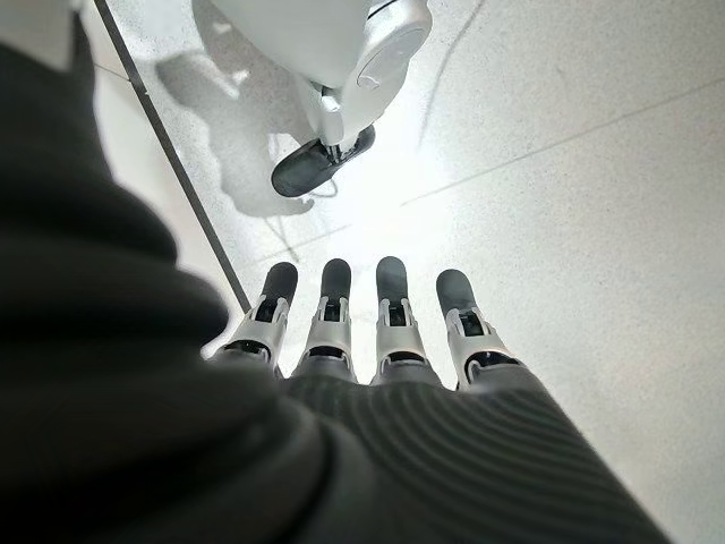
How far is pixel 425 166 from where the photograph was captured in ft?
1.756

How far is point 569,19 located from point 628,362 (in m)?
0.564

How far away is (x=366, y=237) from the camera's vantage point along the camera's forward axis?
564mm

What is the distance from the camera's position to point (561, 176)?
1.748 feet

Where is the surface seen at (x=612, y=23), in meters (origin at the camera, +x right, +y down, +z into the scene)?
(0.404, -0.372, 0.480)

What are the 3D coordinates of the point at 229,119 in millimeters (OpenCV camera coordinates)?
(-159, -243, 518)

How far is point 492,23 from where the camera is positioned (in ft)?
1.591

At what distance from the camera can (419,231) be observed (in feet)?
1.839

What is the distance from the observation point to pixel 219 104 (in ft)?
1.680

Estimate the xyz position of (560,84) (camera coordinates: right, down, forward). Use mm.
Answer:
(336, -289, 502)

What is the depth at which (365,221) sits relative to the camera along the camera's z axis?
558mm

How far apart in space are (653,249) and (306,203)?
1.875ft

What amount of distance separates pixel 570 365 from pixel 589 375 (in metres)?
0.041

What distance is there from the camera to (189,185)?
0.527 m

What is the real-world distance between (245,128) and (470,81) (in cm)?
34.6

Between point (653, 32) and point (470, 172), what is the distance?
32.5cm

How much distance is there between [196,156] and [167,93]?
0.317 ft

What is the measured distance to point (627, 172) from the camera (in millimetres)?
527
